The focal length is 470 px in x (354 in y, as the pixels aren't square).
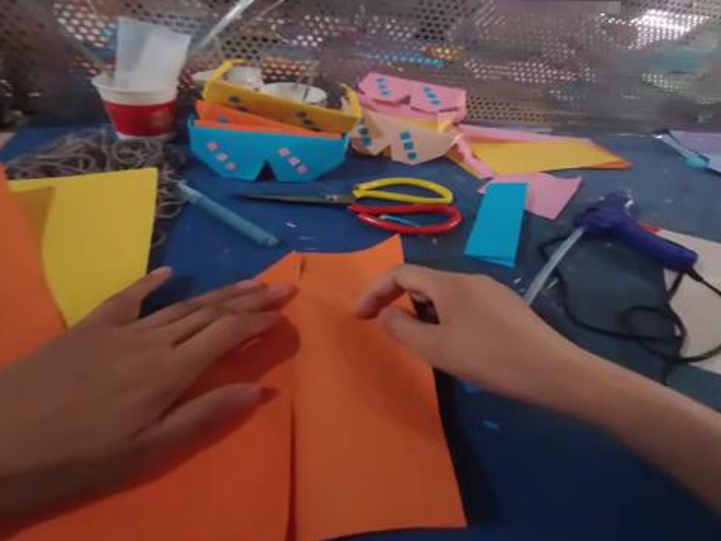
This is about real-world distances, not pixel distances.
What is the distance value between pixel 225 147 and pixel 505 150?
34.1 centimetres

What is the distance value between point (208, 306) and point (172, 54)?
318 mm

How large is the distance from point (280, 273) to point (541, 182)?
322 millimetres

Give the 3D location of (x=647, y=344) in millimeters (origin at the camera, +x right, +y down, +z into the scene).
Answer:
(202, 68, 336)

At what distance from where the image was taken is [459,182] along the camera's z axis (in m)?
0.486

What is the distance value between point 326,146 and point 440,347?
0.279 meters

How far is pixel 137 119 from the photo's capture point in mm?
445

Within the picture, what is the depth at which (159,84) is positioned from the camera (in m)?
0.419

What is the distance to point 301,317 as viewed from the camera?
1.061ft

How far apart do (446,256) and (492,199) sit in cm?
12.2

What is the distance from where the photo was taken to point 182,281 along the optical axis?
34.2cm

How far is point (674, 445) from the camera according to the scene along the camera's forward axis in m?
0.222

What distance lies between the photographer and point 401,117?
0.480 metres

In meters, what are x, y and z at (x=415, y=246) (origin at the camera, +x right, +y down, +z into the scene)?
(0.047, -0.028, 0.400)

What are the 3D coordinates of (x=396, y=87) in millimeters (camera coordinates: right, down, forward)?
(39, -275, 492)

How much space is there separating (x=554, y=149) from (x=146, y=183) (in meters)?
0.485

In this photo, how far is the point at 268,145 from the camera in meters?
0.424

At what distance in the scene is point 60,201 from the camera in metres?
0.376
